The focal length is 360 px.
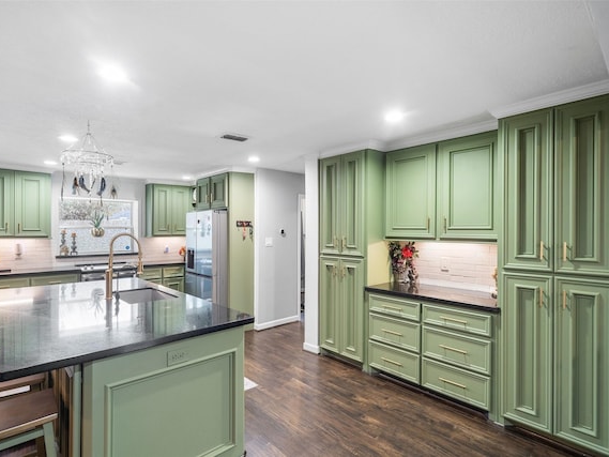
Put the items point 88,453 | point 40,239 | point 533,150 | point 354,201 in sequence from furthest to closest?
1. point 40,239
2. point 354,201
3. point 533,150
4. point 88,453

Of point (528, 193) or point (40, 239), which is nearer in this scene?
point (528, 193)

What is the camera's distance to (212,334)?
2037 millimetres

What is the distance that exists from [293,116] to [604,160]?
2073mm

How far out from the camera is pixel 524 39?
1674 mm

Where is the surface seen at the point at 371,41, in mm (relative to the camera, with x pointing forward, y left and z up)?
(1691, -319, 888)

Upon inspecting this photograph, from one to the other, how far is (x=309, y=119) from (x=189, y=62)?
1.19m

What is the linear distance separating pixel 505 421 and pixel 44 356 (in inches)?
117

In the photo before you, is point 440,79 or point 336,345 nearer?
point 440,79

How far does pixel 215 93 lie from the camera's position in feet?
7.66

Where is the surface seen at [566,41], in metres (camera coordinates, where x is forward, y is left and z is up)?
(1.69, -1.24, 0.88)

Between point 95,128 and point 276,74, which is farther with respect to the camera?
point 95,128

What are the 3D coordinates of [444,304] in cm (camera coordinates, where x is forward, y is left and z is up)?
(302, -118, -64)

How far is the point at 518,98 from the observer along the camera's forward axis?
242 centimetres

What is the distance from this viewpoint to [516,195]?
2.56 metres

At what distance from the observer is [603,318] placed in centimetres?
220

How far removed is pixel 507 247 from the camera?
2.61 metres

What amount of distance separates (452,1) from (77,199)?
601 centimetres

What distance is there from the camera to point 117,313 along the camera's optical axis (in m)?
2.26

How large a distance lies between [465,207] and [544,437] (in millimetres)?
1772

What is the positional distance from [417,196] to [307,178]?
137 centimetres

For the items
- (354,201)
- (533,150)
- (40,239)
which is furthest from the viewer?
(40,239)

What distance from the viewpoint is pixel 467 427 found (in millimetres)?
2630
